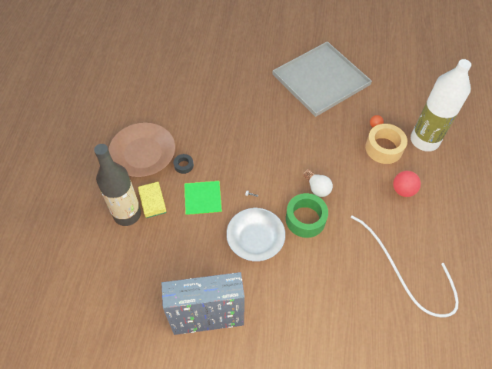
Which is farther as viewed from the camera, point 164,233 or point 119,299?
point 164,233

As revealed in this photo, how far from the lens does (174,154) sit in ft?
4.824

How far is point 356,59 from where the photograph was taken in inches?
66.16

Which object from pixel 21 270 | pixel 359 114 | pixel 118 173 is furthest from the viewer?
pixel 359 114

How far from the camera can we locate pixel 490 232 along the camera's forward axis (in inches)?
53.08

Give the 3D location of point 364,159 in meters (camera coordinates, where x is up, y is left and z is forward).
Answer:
(0.073, -0.345, 1.469)

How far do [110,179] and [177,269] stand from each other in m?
0.291

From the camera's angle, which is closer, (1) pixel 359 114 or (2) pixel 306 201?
(2) pixel 306 201

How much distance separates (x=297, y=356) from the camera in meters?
1.175

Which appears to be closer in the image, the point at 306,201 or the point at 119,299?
the point at 119,299

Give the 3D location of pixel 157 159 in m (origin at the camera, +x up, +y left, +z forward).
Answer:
(0.072, 0.257, 1.456)

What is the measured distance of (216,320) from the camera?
45.00 inches

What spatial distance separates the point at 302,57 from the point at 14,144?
0.943 meters

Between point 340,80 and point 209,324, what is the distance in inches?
35.31

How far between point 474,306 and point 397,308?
0.193 metres

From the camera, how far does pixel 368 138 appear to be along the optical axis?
1.454 metres

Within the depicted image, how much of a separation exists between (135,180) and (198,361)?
53.5 cm

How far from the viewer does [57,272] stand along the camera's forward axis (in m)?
1.277

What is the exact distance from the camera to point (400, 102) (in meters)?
1.584

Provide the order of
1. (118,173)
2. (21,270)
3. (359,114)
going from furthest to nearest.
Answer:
(359,114) > (21,270) > (118,173)

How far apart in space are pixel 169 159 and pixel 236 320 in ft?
1.674

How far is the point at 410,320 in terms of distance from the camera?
4.006 feet

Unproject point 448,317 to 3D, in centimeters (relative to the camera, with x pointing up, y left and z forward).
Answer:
(-32.5, -49.4, 122.6)
